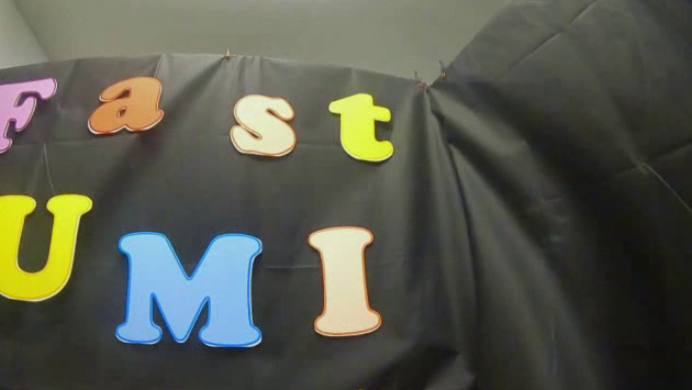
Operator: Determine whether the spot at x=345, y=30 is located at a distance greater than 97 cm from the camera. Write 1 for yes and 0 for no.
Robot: 1
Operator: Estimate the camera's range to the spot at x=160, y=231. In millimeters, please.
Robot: 749 mm
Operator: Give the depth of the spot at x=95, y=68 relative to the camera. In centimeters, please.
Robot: 90.5 cm
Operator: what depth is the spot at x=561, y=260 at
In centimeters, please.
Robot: 64.5 cm
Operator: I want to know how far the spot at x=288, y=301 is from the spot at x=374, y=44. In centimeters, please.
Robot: 239.9 cm
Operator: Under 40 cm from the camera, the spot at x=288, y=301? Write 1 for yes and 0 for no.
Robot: 0
